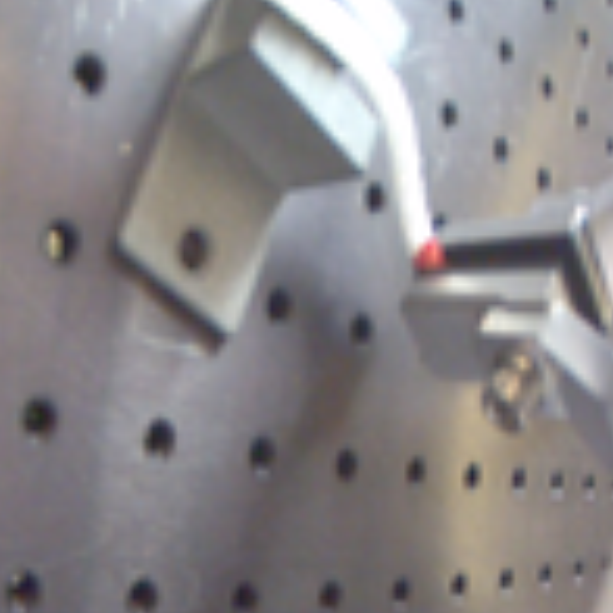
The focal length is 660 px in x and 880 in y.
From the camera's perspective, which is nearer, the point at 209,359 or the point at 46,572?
the point at 46,572

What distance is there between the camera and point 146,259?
0.122 metres

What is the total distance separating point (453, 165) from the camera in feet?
0.594

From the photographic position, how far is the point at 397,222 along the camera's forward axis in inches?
6.56

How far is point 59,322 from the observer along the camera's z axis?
0.115 meters

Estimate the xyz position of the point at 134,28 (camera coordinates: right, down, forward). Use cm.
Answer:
(-3.4, -4.2, 12.3)

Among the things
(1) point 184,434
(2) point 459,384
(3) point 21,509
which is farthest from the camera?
(2) point 459,384

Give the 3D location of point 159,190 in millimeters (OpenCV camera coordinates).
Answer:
(-28, -17, 124)

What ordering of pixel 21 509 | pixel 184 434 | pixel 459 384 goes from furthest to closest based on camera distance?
pixel 459 384 > pixel 184 434 > pixel 21 509

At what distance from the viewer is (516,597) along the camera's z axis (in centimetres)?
20.4

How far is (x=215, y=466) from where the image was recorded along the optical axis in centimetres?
13.6

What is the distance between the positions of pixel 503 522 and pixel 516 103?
0.329 ft

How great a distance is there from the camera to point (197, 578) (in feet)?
0.436

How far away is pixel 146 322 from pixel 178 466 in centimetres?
2.3

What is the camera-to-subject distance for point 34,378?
0.112 metres

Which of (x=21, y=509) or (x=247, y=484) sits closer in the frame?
(x=21, y=509)

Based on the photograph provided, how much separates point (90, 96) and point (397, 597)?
0.127 meters

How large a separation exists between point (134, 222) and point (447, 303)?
0.198 ft

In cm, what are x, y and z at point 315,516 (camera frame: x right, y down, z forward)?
(0.2, 3.7, 15.2)

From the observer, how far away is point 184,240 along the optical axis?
135 mm

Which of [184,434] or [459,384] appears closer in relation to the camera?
[184,434]

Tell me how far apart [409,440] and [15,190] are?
0.109m

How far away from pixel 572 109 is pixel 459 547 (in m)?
0.125
